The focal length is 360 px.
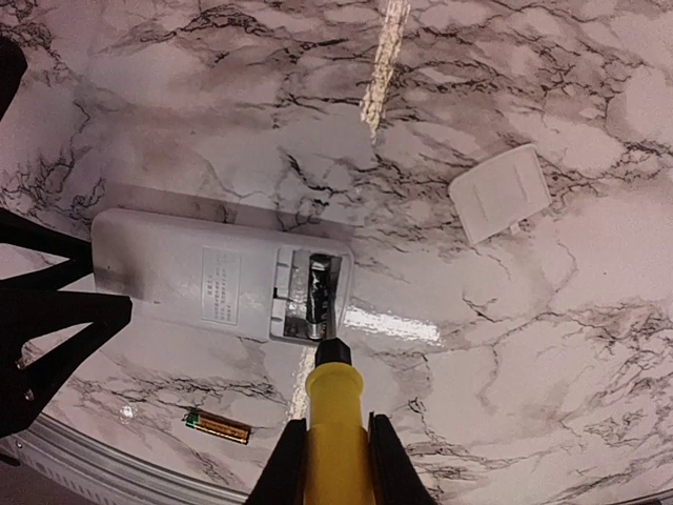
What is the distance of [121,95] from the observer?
156 mm

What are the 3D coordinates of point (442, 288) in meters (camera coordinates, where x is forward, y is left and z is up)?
(0.176, -0.057, -0.020)

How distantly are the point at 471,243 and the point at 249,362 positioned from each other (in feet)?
0.444

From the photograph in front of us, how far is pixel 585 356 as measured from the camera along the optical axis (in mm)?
184

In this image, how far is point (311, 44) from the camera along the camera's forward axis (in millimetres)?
145

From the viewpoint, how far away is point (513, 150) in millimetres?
146

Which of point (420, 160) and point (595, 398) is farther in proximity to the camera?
point (595, 398)

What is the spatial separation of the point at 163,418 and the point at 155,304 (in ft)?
0.348

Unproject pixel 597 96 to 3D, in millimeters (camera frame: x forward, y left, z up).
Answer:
(140, -139, 79)

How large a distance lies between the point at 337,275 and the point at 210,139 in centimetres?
8.7

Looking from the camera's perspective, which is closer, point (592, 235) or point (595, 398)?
point (592, 235)

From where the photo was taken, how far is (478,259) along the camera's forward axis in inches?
6.70

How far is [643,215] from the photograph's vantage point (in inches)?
6.13

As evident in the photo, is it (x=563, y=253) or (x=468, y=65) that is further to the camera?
(x=563, y=253)

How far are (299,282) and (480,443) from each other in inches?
6.73

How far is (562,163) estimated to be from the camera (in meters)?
0.153

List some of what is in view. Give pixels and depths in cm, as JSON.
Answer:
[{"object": "yellow-handled screwdriver", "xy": [337, 404], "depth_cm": 9.5}, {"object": "dark battery", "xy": [318, 300], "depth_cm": 16.2}, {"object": "worktop", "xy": [526, 348], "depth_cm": 18.4}, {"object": "coppery battery", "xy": [219, 426], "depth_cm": 20.7}]

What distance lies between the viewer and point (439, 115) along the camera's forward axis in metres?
0.151
